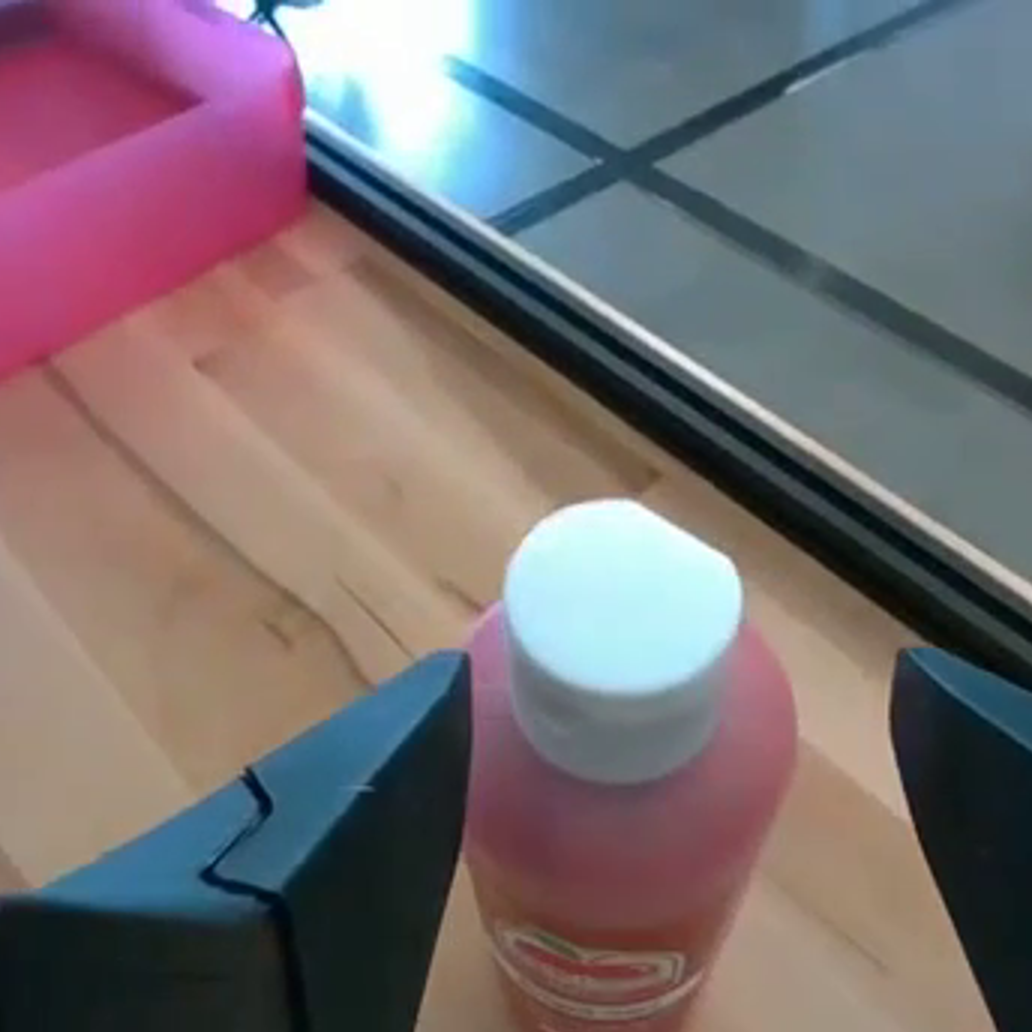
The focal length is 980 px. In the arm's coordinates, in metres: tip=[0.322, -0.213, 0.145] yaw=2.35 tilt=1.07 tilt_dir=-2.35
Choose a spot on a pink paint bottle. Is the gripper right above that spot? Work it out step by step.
Pink paint bottle: at (625, 841)
Where the gripper would land: (706, 696)
Gap right in the picture ≈ -0.010 m
Gap up in the picture ≈ -0.007 m
Picture right, in the arm's axes = (cos(yaw), sin(yaw)) = (cos(2.35), sin(2.35)) = (-0.703, 0.711)
Picture up, in the arm's axes = (-sin(yaw), cos(yaw)) = (-0.711, -0.703)
Move = gap right × picture right + gap up × picture up = -0.010 × (-0.703, 0.711) + (-0.007) × (-0.711, -0.703) = (0.012, -0.002) m
New position = tip + move = (0.322, -0.213) + (0.012, -0.002) = (0.334, -0.215) m
Length of the move = √(0.012² + (-0.002)²) = 0.012 m
Lined up (within 0.02 m)? 0.012 < 0.02, so yes
